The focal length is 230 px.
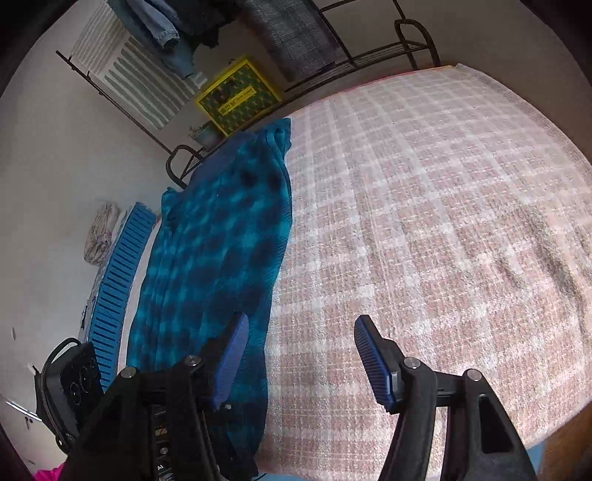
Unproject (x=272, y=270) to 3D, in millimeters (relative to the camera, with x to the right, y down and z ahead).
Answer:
(-27, 14, 241)

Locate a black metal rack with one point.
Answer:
[382,56]

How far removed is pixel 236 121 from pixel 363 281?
104.7 cm

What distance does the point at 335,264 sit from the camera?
22.3cm

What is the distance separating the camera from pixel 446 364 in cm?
12.7

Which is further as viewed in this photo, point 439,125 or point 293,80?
point 293,80

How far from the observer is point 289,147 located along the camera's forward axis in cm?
37.6

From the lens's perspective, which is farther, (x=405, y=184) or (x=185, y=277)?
(x=185, y=277)

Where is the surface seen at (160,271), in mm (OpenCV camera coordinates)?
(-285, 31, 410)

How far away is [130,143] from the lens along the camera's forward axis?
1.333 metres

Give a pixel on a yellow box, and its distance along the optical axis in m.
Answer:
(236,96), 0.805 m

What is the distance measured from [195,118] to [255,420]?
1.661 meters

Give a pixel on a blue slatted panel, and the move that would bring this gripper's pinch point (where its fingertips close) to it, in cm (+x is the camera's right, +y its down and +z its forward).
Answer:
[118, 281], offset (-156.7, 17.3, 139.2)

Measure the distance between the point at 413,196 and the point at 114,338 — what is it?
2.108m

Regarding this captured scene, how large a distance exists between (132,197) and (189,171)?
48.85 inches

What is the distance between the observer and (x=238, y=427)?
0.556 ft

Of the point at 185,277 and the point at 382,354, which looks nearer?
the point at 382,354

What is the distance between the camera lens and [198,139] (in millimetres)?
1030

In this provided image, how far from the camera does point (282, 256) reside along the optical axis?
10.09 inches

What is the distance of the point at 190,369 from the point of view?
0.068 meters
